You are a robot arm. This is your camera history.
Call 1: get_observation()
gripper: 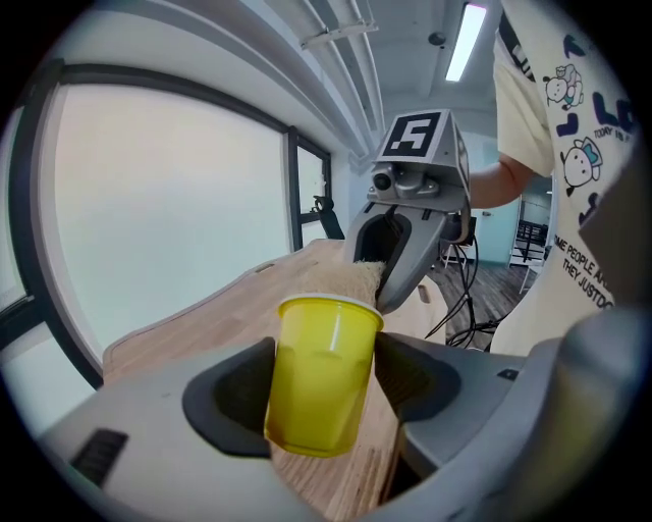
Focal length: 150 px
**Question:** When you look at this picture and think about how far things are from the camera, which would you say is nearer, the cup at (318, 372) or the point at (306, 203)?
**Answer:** The cup at (318, 372)

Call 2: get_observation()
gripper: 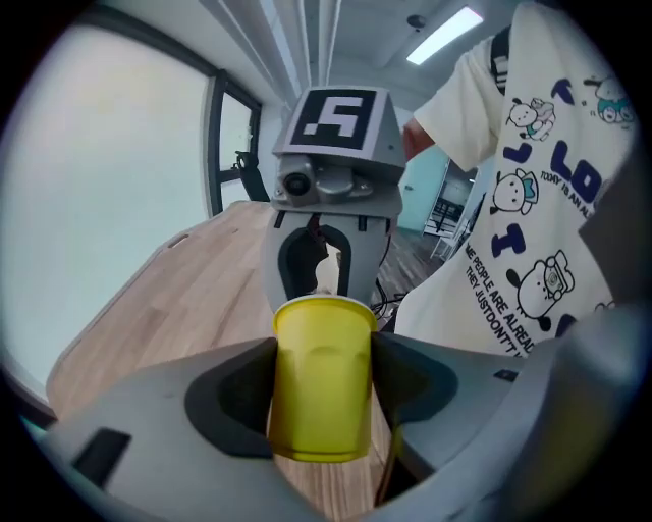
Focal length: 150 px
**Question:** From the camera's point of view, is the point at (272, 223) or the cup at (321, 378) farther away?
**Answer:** The point at (272, 223)

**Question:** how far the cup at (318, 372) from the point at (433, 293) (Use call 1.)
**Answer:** ~20.6 inches

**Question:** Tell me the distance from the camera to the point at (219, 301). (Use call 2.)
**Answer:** ~12.4 inches

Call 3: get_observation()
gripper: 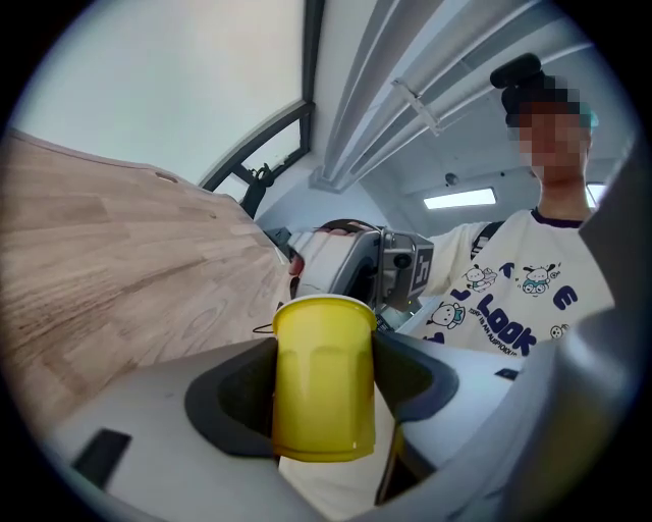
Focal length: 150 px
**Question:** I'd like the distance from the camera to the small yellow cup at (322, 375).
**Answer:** ~3.0 inches

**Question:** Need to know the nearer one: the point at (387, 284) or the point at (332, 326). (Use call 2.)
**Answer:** The point at (332, 326)

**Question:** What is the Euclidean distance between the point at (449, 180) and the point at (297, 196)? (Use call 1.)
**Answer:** ~55.1 inches

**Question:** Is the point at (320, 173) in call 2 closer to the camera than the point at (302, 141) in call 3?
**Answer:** Yes

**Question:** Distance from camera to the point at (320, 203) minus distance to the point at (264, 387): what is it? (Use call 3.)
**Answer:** ~113.4 inches

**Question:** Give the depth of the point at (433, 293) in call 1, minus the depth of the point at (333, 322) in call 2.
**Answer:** 14.0 inches

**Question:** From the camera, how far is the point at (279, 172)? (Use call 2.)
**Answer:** ~3.7 inches

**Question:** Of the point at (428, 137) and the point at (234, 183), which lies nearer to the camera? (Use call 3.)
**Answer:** The point at (234, 183)

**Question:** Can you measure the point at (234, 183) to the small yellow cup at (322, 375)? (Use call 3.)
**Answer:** ~69.4 inches

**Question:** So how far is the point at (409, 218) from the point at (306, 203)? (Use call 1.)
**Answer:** ~64.4 inches

